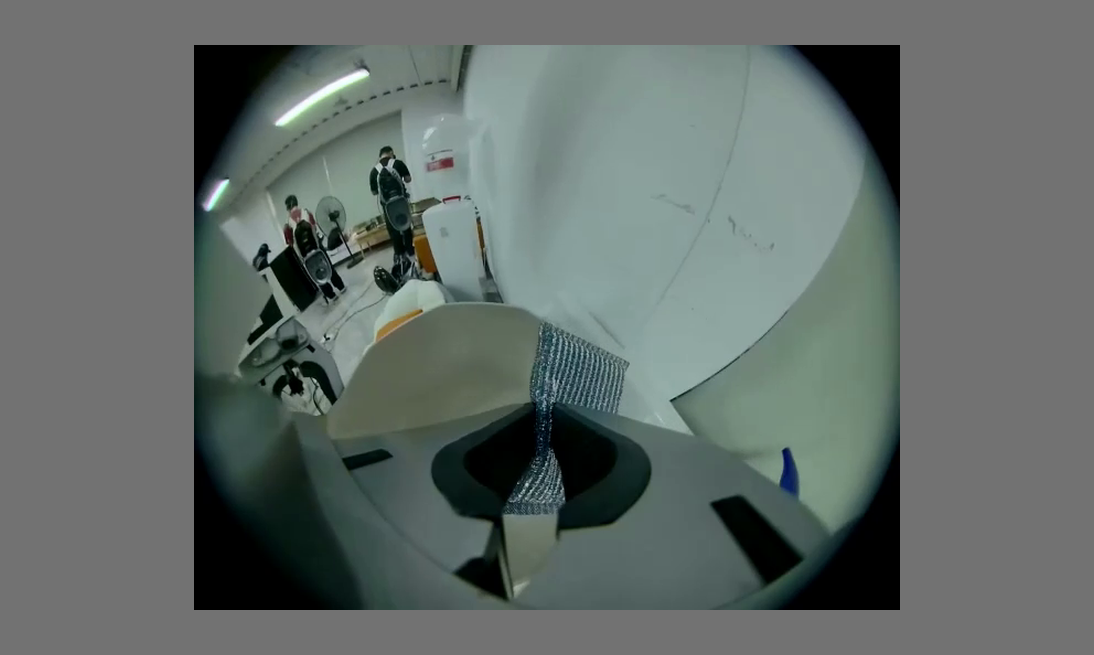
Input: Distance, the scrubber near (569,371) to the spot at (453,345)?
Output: approx 18.2 centimeters
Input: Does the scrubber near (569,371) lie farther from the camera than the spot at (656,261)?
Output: No.
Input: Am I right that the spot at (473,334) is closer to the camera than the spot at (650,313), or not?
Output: No.
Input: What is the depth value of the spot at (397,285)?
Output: 132.4 centimeters from the camera.
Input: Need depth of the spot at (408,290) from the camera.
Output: Maybe 92.7 centimeters.
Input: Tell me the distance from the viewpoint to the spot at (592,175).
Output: Approximately 18.1 centimeters.
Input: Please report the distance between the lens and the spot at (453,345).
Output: About 22.1 centimeters from the camera.
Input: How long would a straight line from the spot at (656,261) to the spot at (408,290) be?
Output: Looks like 131.4 centimeters.
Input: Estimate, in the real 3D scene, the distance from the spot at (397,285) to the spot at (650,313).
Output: approx 202.2 centimeters
